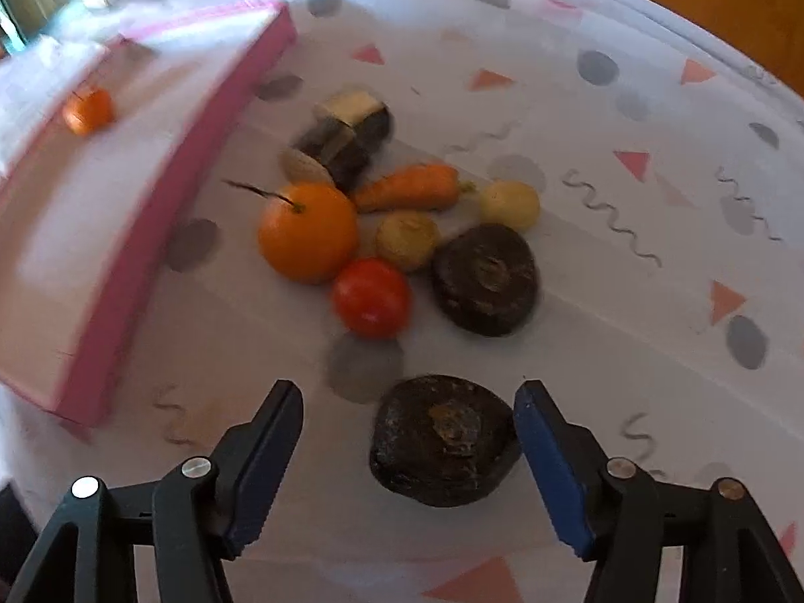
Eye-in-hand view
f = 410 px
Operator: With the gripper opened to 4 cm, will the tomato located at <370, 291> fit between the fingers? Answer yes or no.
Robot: Yes.
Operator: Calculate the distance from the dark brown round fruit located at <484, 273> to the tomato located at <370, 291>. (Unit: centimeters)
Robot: 4.3 cm.
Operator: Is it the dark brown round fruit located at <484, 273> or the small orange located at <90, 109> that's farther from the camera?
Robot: The small orange.
